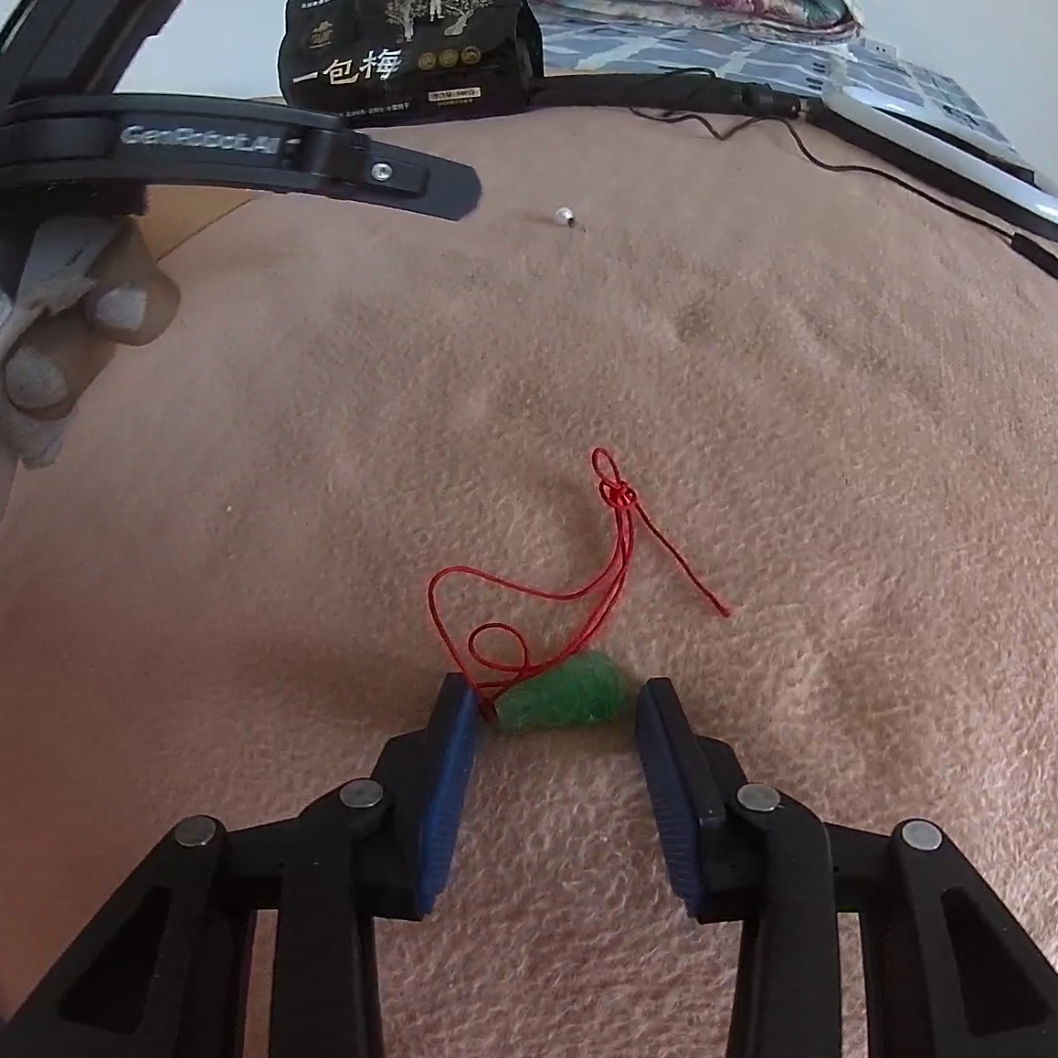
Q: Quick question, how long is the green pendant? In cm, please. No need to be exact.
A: I'd guess 3 cm.
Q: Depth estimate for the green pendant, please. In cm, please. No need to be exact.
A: Maybe 12 cm.
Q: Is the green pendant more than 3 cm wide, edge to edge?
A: no
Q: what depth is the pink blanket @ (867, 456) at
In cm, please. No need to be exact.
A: Roughly 15 cm.
